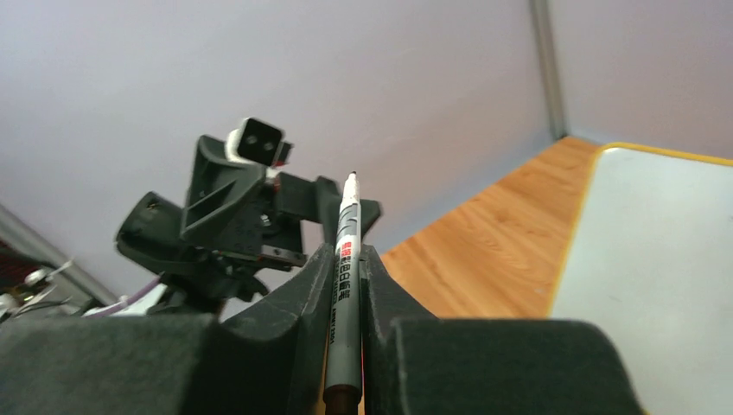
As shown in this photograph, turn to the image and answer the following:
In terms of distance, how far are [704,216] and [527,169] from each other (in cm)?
50.4

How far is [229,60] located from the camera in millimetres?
607

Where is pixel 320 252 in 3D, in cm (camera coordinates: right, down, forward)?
(-1.5, 1.7, 13.4)

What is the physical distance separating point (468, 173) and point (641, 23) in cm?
40.8

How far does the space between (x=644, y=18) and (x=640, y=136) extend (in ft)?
0.732

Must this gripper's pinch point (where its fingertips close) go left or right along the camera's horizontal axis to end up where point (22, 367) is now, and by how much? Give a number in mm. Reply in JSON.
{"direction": "left", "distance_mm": 23}

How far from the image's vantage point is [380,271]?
0.114 meters

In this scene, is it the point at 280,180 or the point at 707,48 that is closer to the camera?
the point at 280,180

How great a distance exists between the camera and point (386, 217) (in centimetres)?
84.4

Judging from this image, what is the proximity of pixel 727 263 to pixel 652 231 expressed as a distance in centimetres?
7.1

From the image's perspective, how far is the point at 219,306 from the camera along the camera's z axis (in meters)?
0.385

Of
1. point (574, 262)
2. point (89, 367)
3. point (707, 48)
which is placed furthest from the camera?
point (707, 48)

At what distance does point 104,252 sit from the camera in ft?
2.176

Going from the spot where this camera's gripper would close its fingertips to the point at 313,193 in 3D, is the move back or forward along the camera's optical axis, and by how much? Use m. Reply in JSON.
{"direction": "forward", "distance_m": 0.213}

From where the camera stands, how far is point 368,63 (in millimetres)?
688

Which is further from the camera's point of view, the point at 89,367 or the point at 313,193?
the point at 313,193

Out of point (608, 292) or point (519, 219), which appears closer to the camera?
point (608, 292)

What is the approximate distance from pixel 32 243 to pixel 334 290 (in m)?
0.719

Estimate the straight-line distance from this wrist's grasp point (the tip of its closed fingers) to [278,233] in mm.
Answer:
186

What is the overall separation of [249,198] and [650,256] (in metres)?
0.391

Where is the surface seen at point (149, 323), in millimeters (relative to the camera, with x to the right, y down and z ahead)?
(-20, 11, 34)

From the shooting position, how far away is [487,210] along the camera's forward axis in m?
0.791

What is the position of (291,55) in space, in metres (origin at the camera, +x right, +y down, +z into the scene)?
(-0.123, -0.258, 0.637)

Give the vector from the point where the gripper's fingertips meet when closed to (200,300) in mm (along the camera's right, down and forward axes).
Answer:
(-158, 77, 224)

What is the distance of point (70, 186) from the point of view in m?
0.601

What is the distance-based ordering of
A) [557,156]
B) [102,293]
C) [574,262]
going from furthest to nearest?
[557,156] → [102,293] → [574,262]

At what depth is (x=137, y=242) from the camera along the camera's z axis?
1.068ft
